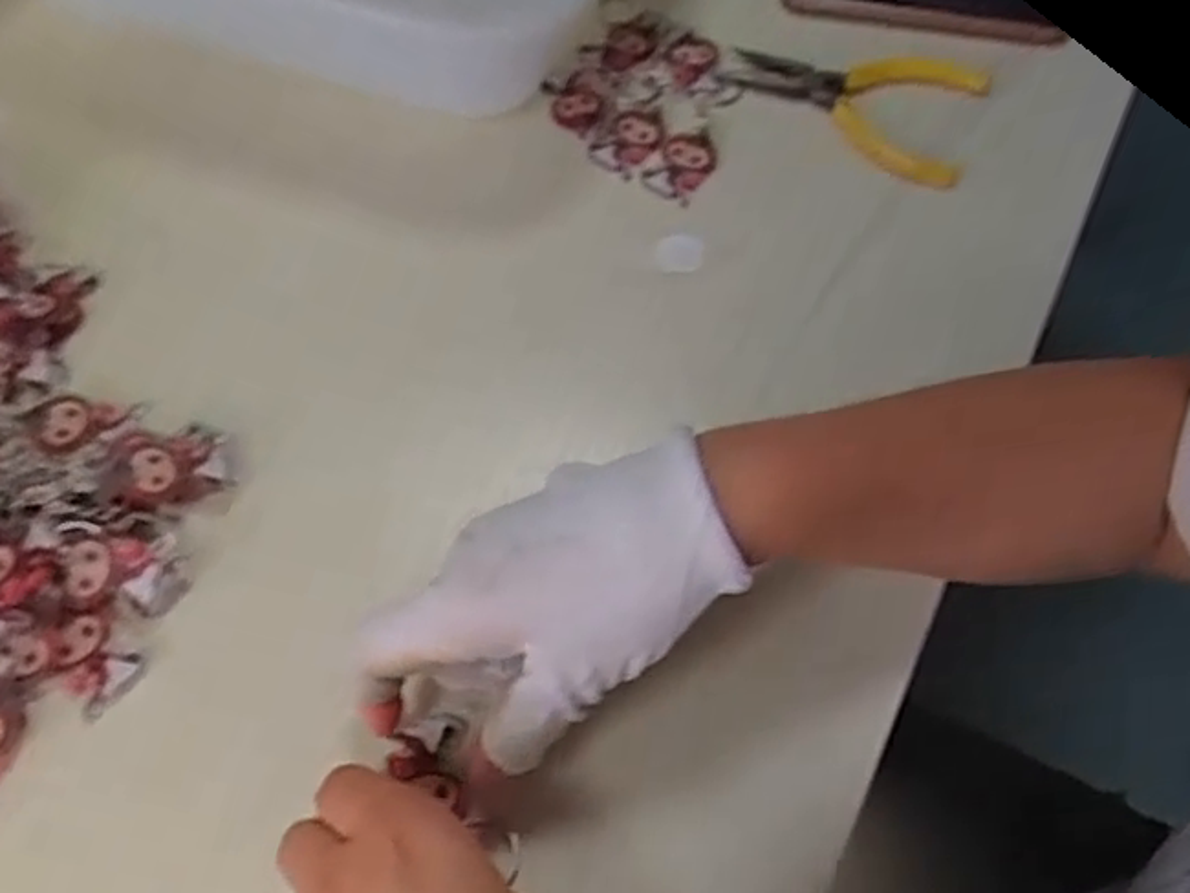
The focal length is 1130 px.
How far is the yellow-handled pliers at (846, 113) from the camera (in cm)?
55.4
